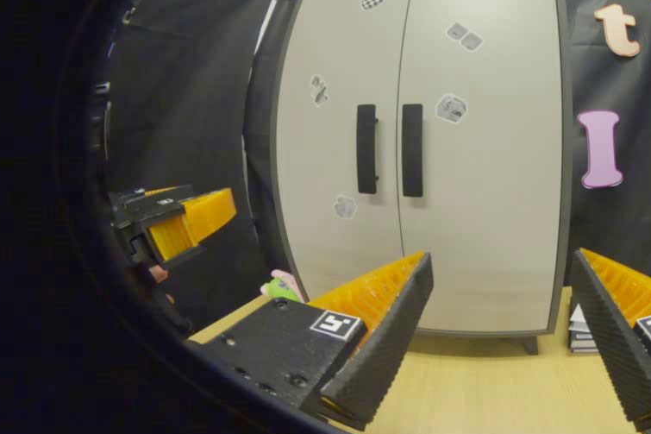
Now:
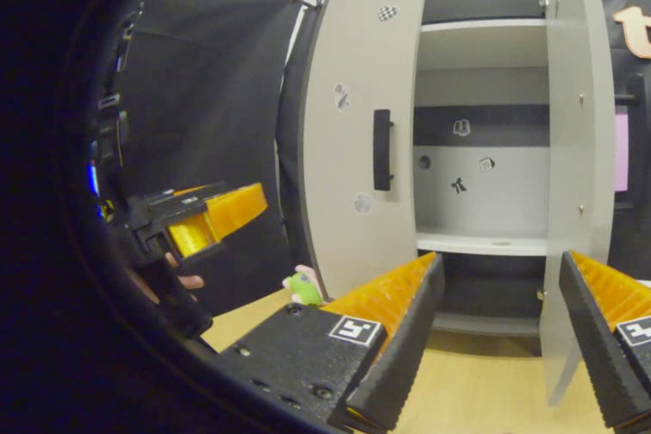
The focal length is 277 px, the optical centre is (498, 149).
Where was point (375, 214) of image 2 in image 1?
[358, 218]
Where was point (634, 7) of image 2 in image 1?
[615, 5]
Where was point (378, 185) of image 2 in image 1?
[362, 186]
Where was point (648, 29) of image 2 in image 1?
[628, 28]
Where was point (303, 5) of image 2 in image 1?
out of view
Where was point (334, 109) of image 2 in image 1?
[311, 103]
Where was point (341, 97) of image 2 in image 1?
[319, 91]
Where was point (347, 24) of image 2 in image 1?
[328, 11]
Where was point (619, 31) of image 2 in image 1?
[599, 28]
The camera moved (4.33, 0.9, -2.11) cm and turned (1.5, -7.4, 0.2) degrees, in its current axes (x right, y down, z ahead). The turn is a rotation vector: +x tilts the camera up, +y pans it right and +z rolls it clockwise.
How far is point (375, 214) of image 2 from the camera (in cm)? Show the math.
Same point in image 1: (358, 218)
Lens distortion: too large to triangulate
Estimated depth ≈ 45.0 cm
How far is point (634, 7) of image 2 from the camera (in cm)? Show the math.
Same point in image 1: (615, 5)
Lens distortion: too large to triangulate
Estimated depth ≈ 95.9 cm
